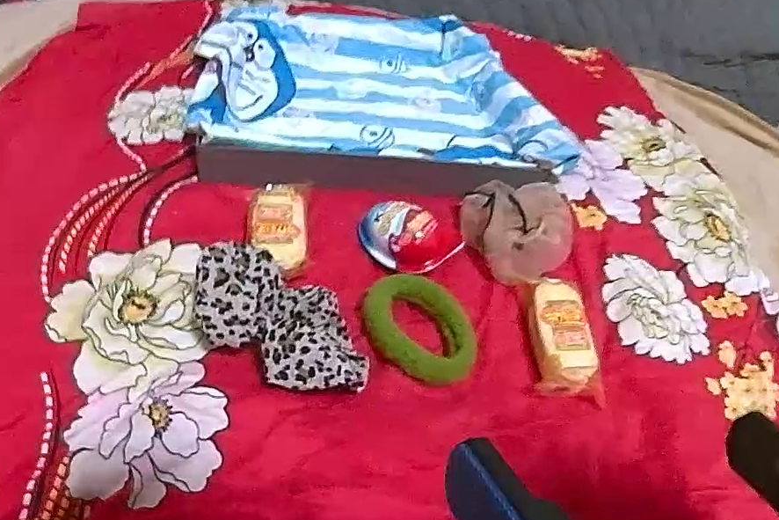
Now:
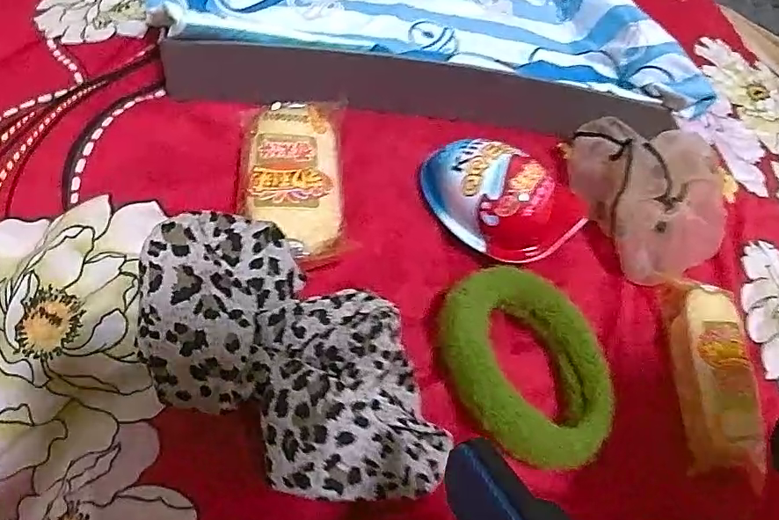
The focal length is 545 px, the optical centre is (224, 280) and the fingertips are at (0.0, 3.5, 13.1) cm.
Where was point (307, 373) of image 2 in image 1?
[285, 322]
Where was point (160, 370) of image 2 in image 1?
[208, 322]
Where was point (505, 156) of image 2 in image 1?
[405, 210]
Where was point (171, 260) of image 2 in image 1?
[214, 265]
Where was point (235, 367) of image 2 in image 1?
[247, 318]
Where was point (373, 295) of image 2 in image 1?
[321, 286]
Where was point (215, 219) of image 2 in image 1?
[236, 246]
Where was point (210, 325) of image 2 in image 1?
[234, 298]
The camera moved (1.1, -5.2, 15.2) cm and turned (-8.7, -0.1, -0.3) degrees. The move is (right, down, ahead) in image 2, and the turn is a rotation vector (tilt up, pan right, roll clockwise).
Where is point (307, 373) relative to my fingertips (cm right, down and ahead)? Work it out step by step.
In image 1: (285, 322)
Lens distortion: small
Without the rotation = (285, 322) rotated by (8.7, 0.1, 0.3) degrees = (286, 239)
Shift in y = 239 - 373 = -134 px
Pixels from centre = 239 - 280 = -41 px
Depth = (focal length × move down - pixels from centre × move ahead) / shift = (545 × (-5.2) - (-41) × 15.2) / (-134) = (-2834 - (-623.2)) / (-134) = -2210.8 / (-134) = 16.5 cm
Right of the camera = (x - centre x) × depth / focal length = (307 - 224) × 16.5 / 545 = 2.5 cm
Down from the camera = (y - centre y) × depth / focal length = (373 - 280) × 16.5 / 545 = 2.8 cm
From the fingertips = (right, down, depth) - fingertips = (2.5, 2.8, 16.5) - (0.0, 3.5, 13.1) = (2.5, -0.7, 3.4) cm
Between the fingers? no
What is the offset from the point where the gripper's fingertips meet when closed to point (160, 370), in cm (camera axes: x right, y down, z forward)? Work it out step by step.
In image 1: (208, 322)
Lens distortion: small
Without the rotation = (208, 322) rotated by (8.7, 0.1, 0.3) degrees = (209, 239)
Shift in y = 239 - 370 = -131 px
Pixels from centre = 239 - 280 = -41 px
Depth = (focal length × move down - pixels from centre × move ahead) / shift = (545 × (-5.2) - (-41) × 15.2) / (-131) = (-2834 - (-623.2)) / (-131) = -2210.8 / (-131) = 16.9 cm
Right of the camera = (x - centre x) × depth / focal length = (160 - 224) × 16.9 / 545 = -2.0 cm
Down from the camera = (y - centre y) × depth / focal length = (370 - 280) × 16.9 / 545 = 2.8 cm
From the fingertips = (right, down, depth) - fingertips = (-2.0, 2.8, 16.9) - (0.0, 3.5, 13.1) = (-2.0, -0.7, 3.8) cm
Between the fingers? no
